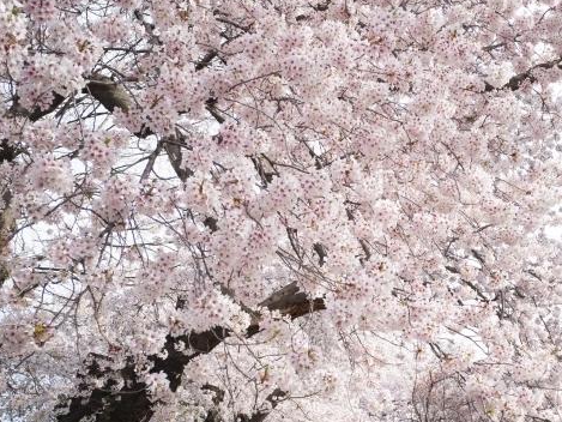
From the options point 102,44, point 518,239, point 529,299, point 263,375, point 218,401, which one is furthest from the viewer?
point 218,401

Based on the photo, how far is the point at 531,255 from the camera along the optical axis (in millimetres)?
9659

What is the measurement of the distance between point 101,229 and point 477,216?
3.80m

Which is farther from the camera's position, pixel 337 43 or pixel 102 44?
pixel 337 43

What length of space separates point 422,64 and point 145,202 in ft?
10.2

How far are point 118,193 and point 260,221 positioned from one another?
846 mm

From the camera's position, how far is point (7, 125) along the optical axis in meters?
4.31

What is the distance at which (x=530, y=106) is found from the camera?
316 inches

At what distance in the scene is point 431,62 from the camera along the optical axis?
6.16m

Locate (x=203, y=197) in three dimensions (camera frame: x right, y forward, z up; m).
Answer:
(-0.42, 3.77, 0.07)

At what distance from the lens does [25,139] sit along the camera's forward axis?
4163mm

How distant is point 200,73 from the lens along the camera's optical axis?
178 inches

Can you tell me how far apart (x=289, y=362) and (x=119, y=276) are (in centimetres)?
241

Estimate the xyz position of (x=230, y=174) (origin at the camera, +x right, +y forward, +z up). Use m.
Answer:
(-0.29, 4.01, 0.21)

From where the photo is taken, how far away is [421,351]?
19.2 feet

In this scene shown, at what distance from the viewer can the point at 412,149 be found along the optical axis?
597 cm

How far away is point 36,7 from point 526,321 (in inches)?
297

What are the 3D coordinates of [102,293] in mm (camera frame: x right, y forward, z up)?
(-1177, 4553, -545)

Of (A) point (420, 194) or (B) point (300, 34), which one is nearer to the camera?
(B) point (300, 34)

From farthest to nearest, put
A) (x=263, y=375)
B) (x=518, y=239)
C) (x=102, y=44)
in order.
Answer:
(x=518, y=239) → (x=263, y=375) → (x=102, y=44)

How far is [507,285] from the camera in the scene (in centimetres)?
829

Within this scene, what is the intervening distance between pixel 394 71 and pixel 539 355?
13.3ft

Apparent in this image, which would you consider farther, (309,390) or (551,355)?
(309,390)
